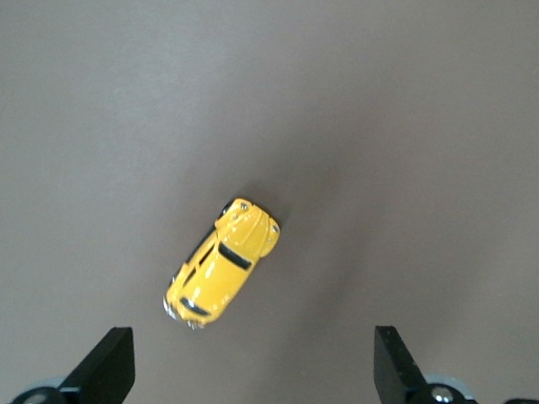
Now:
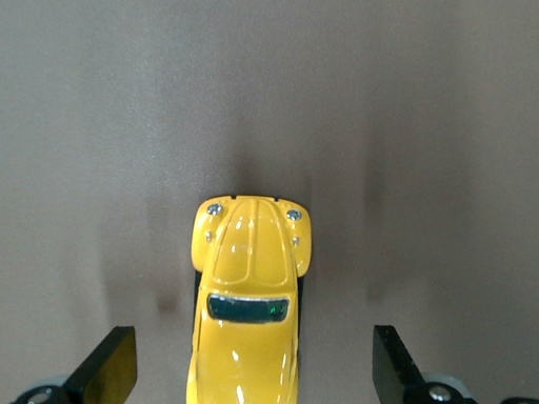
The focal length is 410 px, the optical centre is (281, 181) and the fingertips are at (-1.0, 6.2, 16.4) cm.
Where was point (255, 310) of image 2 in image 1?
[237, 259]
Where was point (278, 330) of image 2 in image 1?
[241, 274]
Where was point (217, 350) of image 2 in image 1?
[211, 267]
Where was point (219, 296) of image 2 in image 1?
[224, 244]
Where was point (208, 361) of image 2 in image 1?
[204, 270]
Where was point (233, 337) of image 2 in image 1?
[221, 265]
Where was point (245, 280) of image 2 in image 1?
[239, 245]
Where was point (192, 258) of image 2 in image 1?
[217, 221]
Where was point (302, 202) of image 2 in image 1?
[280, 223]
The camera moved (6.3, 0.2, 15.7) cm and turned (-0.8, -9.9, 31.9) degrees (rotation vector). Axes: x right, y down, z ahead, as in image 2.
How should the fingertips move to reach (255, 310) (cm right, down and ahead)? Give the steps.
Same point in image 1: (237, 259)
Lens distortion: small
With the camera's turn undone = (237, 259) rotated by (0.8, 9.9, -31.9) degrees = (351, 246)
Shift in x = 351 - 255 = 96 px
Pixels from centre = 351 - 281 = 70 px
Depth = (focal length × move right - pixels from centre × move ahead) / shift = (410 × 6.3 - 70 × 15.7) / 96 = (2583 - 1099) / 96 = 1484 / 96 = 15.5 cm
Right of the camera = (x - centre x) × depth / focal length = (255 - 281) × 15.5 / 410 = -1.0 cm
Down from the camera = (y - centre y) × depth / focal length = (310 - 181) × 15.5 / 410 = 4.9 cm
From the fingertips = (right, down, depth) - fingertips = (-1.0, 4.9, 15.5) - (-1.0, 6.2, 16.4) = (0.0, -1.3, -0.9) cm
Between the fingers? maybe
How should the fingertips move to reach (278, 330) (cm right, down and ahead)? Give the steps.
Same point in image 1: (241, 274)
Lens distortion: small
With the camera's turn undone = (241, 274) rotated by (0.8, 9.9, -31.9) degrees = (362, 257)
Shift in x = 362 - 278 = 84 px
Pixels from centre = 362 - 281 = 81 px
Depth = (focal length × move right - pixels from centre × move ahead) / shift = (410 × 6.3 - 81 × 15.7) / 84 = (2583 - 1271.7) / 84 = 1311.3 / 84 = 15.6 cm
Right of the camera = (x - centre x) × depth / focal length = (278 - 281) × 15.6 / 410 = -0.1 cm
Down from the camera = (y - centre y) × depth / focal length = (330 - 181) × 15.6 / 410 = 5.7 cm
From the fingertips = (right, down, depth) - fingertips = (-0.1, 5.7, 15.6) - (-1.0, 6.2, 16.4) = (0.9, -0.5, -0.8) cm
Between the fingers? yes
